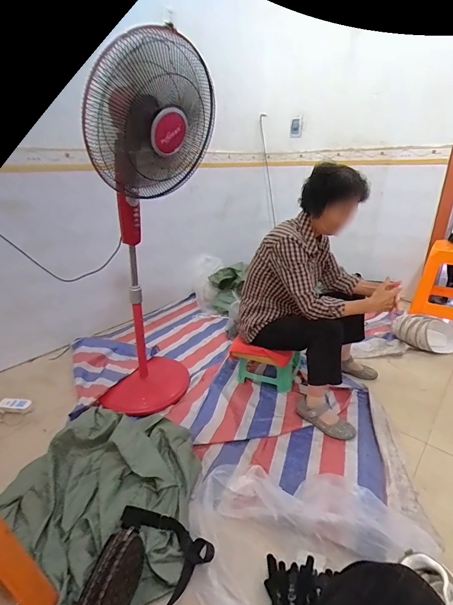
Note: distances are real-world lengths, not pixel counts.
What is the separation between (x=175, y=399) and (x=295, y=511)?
29.20 inches

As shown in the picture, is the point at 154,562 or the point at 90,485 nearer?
the point at 154,562

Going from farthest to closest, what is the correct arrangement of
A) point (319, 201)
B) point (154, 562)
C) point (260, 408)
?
point (260, 408) > point (319, 201) > point (154, 562)

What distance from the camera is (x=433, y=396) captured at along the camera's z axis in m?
1.410

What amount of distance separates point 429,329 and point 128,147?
1690 mm

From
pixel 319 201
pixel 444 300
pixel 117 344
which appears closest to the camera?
pixel 319 201

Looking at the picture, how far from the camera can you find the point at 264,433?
1236 mm

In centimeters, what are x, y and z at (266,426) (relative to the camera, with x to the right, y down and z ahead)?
(15.8, 48.5, 126.5)

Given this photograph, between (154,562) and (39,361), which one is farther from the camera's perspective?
(39,361)

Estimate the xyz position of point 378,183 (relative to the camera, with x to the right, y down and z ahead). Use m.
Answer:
(1.077, -0.841, 2.286)

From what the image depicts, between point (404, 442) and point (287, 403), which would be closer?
point (404, 442)

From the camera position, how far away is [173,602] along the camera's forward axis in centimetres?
75.6

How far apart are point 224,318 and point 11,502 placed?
4.676 feet

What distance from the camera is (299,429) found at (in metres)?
1.247

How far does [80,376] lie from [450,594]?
157.2 centimetres

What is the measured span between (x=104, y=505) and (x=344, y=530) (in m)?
0.681

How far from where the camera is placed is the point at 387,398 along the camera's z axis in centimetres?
136.9

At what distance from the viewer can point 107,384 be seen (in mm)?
1520

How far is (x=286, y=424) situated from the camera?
1.264 metres

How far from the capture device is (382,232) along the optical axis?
2418 mm

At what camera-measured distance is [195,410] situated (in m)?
1.366

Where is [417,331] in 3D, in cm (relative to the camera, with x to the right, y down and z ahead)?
(101.6, 15.5, 171.8)

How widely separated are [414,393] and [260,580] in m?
1.020
